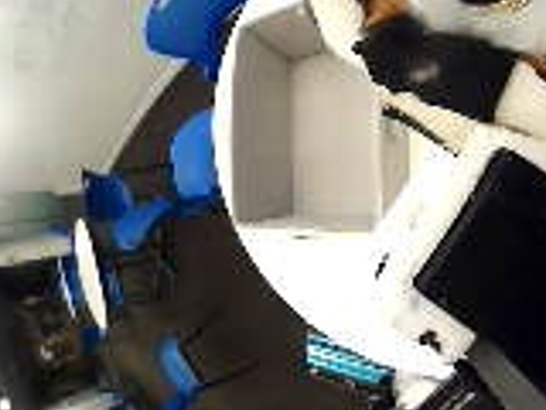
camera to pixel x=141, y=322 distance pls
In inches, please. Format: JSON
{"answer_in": 132.2}
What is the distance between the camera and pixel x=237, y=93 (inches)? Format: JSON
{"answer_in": 15.6}
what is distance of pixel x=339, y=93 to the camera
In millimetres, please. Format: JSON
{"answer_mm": 430}
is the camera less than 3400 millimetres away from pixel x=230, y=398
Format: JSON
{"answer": true}
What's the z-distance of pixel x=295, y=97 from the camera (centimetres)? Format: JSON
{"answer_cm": 49.2}
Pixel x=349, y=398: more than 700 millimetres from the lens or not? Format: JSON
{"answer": true}
